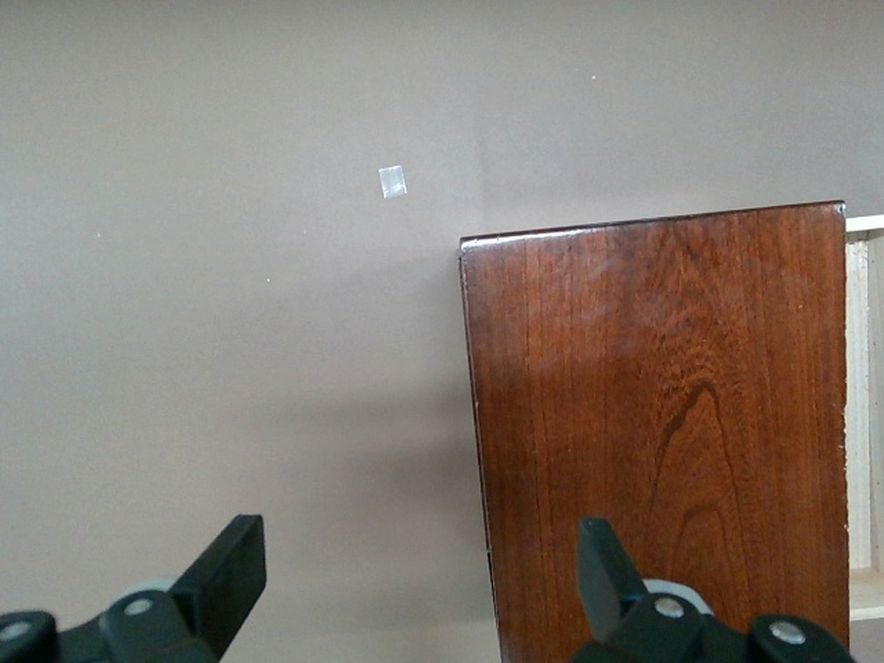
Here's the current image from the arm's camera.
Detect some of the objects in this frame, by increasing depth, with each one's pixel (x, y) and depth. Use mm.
brown wooden cabinet door: [678, 383], 366 mm
clear tape piece: [392, 180], 555 mm

